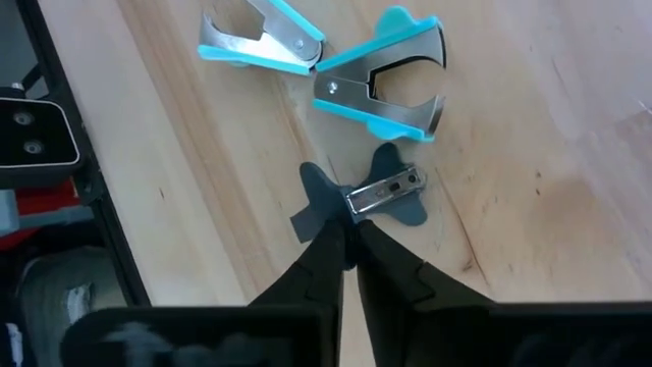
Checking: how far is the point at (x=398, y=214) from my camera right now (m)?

0.138 meters

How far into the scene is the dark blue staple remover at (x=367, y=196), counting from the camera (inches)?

5.3 inches

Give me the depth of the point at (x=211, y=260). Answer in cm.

18.2 centimeters

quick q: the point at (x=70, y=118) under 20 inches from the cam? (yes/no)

yes

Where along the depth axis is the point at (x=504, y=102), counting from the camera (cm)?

12.3 centimeters

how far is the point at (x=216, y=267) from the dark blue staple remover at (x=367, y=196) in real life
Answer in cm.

9.8 centimeters

